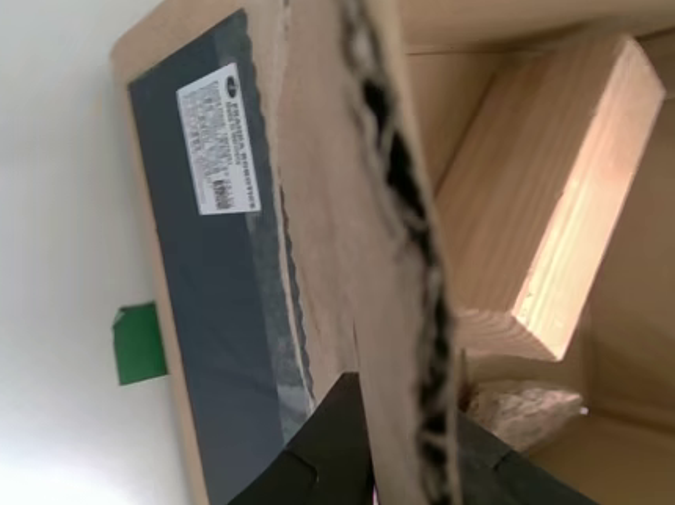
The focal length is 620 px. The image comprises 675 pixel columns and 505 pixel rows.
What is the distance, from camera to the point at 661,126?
286 mm

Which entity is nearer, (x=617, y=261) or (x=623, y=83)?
(x=623, y=83)

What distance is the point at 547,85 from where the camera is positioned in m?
0.247

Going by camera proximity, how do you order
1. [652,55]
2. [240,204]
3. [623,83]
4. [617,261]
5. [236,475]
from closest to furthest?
[240,204] → [236,475] → [623,83] → [652,55] → [617,261]

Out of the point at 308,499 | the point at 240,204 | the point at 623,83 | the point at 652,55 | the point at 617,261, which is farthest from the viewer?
the point at 617,261

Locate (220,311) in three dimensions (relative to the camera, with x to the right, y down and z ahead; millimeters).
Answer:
(-29, 15, 153)

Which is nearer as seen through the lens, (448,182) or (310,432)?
(310,432)

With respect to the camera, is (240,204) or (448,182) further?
(448,182)

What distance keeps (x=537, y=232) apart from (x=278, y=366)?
0.111 metres

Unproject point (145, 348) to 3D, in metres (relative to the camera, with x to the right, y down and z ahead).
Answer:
(-0.062, 0.031, 0.194)

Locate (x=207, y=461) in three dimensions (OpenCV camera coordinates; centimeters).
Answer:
(-3.9, 6.4, 18.2)

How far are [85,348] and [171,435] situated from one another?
0.042 metres

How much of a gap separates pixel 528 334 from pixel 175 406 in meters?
0.119

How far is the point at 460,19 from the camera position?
0.208 m

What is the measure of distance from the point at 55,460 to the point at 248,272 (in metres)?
0.097

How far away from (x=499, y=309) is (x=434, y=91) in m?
0.103

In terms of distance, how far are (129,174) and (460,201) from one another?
12.3 cm

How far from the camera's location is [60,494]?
0.179m

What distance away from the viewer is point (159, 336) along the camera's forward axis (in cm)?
19.6

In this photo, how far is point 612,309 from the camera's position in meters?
0.318

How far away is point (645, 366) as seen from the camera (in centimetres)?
30.8

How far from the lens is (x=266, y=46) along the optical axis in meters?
0.115

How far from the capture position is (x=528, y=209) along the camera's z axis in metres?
0.215
